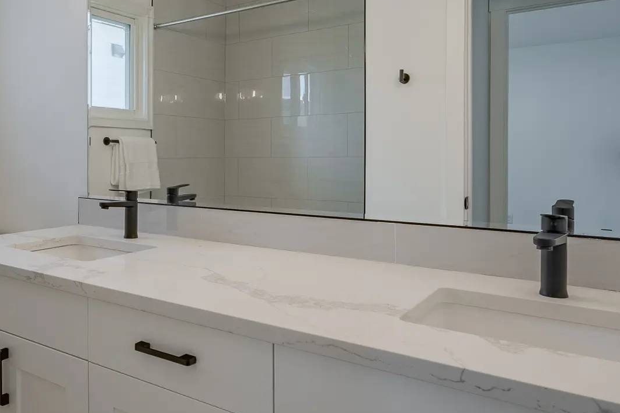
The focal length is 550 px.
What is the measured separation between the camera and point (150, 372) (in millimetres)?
1042

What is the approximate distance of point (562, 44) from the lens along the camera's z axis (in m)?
1.21

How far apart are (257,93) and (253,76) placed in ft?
0.17

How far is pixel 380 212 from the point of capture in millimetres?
1450

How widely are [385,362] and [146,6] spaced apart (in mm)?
1492

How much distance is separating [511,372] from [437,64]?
80cm

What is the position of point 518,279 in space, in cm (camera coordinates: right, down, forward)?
(41, 14, 128)

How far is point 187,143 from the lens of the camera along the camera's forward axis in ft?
5.79

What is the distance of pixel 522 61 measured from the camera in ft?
4.11

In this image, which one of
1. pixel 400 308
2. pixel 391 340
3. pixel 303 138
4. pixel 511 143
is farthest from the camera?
pixel 303 138

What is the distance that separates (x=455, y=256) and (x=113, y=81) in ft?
4.18

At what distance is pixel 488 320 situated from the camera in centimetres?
115

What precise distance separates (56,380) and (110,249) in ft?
1.78

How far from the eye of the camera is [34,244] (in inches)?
63.3

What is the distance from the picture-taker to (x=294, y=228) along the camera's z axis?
1.56 metres

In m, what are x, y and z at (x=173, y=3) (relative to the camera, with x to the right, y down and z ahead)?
(-0.45, -0.68, 1.75)

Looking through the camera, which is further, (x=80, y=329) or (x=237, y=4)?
(x=237, y=4)

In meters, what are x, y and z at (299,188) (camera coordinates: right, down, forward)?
(-0.04, -0.05, 1.57)

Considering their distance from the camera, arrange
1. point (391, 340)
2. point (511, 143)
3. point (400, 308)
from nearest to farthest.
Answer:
1. point (391, 340)
2. point (400, 308)
3. point (511, 143)

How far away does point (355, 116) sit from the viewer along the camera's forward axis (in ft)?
4.82

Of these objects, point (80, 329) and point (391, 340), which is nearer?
point (391, 340)

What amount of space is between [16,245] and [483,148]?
51.5 inches
